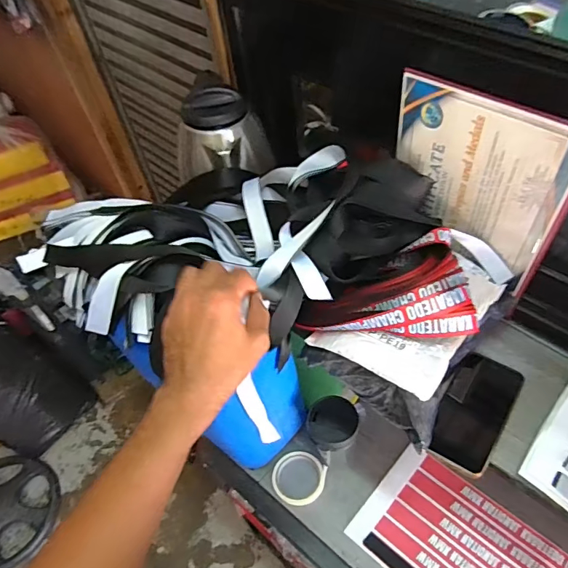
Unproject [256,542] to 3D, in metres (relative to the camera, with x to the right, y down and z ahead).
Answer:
(-0.092, 0.880, 1.405)

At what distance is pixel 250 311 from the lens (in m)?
0.45

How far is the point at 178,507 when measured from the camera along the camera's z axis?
1507 millimetres

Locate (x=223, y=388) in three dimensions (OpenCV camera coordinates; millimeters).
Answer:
(-53, 95, 390)

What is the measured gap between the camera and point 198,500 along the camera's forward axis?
4.939 ft

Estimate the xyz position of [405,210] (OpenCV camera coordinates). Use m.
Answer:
(0.153, -0.087, 0.561)

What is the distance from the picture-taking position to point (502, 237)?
0.57m

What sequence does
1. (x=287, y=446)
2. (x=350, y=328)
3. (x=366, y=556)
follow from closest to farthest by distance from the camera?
(x=350, y=328) < (x=366, y=556) < (x=287, y=446)

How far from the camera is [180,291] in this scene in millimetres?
425

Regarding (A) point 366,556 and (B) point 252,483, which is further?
(B) point 252,483

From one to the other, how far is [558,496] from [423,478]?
335 mm

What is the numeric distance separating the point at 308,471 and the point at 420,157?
55.2cm

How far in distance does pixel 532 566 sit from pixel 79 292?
79.5 centimetres

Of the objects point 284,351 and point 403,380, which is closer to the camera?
point 403,380

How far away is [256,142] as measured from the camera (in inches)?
26.43

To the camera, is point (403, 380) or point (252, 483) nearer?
point (403, 380)

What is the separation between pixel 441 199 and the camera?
1.976ft

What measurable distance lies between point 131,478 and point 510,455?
1.386ft

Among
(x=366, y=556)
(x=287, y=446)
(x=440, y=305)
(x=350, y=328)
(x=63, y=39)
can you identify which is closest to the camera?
(x=440, y=305)

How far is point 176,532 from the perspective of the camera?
1.46m

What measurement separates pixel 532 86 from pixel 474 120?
0.740ft

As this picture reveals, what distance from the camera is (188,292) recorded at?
41.6cm

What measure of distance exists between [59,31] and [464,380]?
3.967 ft
